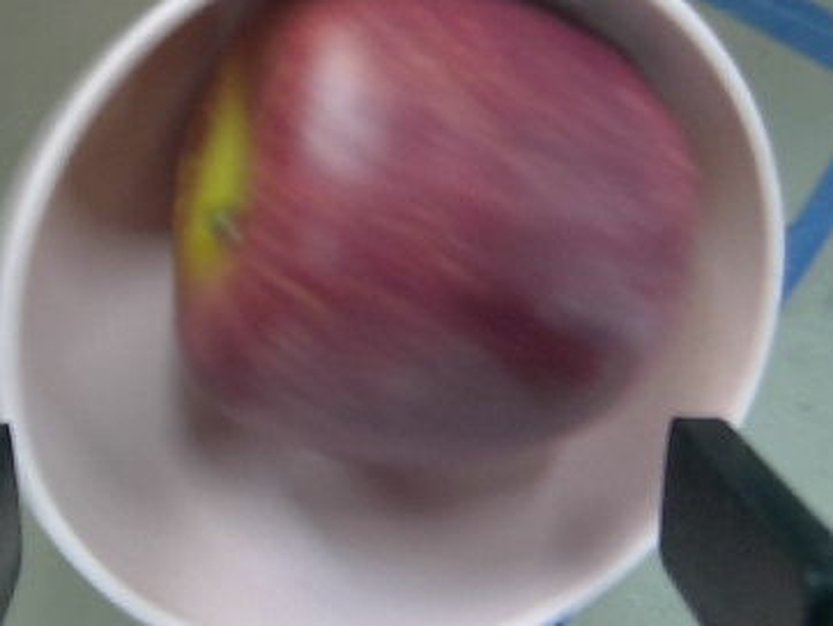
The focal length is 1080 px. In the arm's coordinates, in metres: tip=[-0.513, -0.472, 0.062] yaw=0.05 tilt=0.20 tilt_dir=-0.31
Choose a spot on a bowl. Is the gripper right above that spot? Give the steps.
Bowl: pixel (281, 560)
Going straight down, the gripper lands at: (335, 459)
Gap right in the picture ≈ -0.005 m
Gap up in the picture ≈ -0.030 m
Picture right, in the arm's axes = (cos(yaw), sin(yaw)) = (cos(0.05), sin(0.05)) = (0.999, 0.050)
Picture up, in the arm's axes = (-sin(yaw), cos(yaw)) = (-0.050, 0.999)
Move = gap right · picture right + gap up · picture up = -0.005 · (0.999, 0.050) + (-0.030) · (-0.050, 0.999) = (-0.003, -0.030) m
New position = tip + move = (-0.513, -0.472) + (-0.003, -0.030) = (-0.516, -0.502) m
Distance to move = √((-0.003)² + (-0.030)²) = 0.030 m
Lined up (within 0.02 m)? 0.030 ≥ 0.02, so no
